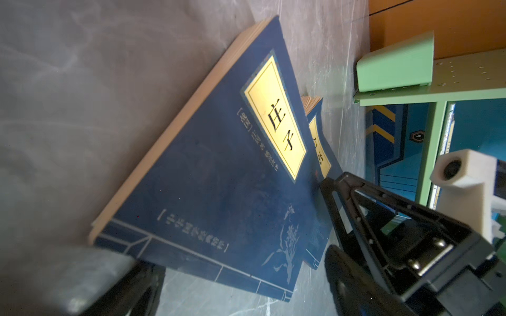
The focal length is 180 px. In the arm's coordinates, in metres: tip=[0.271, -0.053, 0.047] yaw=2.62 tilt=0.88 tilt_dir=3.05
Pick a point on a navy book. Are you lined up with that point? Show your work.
Navy book: pixel (211, 211)
Spot straight below the gripper: (223, 244)
Gap right in the picture ~ -0.008 m
Gap up in the picture ~ 0.023 m
Picture right, in the arm's axes = (cos(yaw), sin(yaw)) = (cos(2.62), sin(2.62)) = (-0.867, 0.498)
Picture up, in the arm's axes = (-sin(yaw), cos(yaw)) = (-0.498, -0.867)
Move = gap right * picture right + gap up * picture up = -0.008 * (-0.867, 0.498) + 0.023 * (-0.498, -0.867) = (-0.005, -0.024) m
New position = tip + move = (0.271, -0.053) + (-0.005, -0.024) = (0.266, -0.077) m
Length of the move = sqrt((-0.005)**2 + (-0.024)**2) = 0.025 m
Lined up (within 0.02 m)? 0.025 >= 0.02, so no
